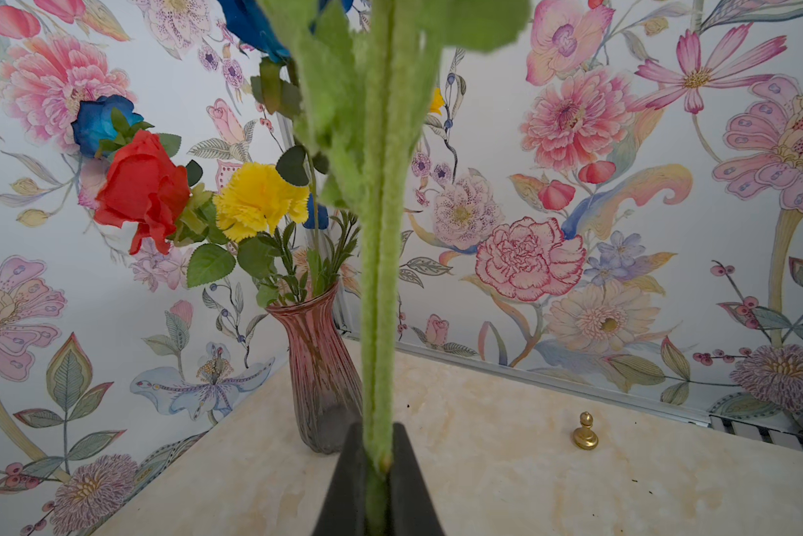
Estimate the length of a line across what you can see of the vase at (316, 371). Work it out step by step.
True size ≈ 8.0 cm
Endpoints: (291, 378), (352, 362)
Apparent size = √((352 - 291)² + (378 - 362)²) = 63 px
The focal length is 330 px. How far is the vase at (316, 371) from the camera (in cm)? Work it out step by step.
Distance from the camera = focal length × true size / apparent size = 330 × 8.0 / 63 = 41.9 cm
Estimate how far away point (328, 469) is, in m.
0.42
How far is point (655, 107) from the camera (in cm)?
37.2
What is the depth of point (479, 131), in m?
0.48
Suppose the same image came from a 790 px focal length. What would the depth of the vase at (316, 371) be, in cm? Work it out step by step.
Distance from the camera = focal length × true size / apparent size = 790 × 8.0 / 63 = 100.3 cm
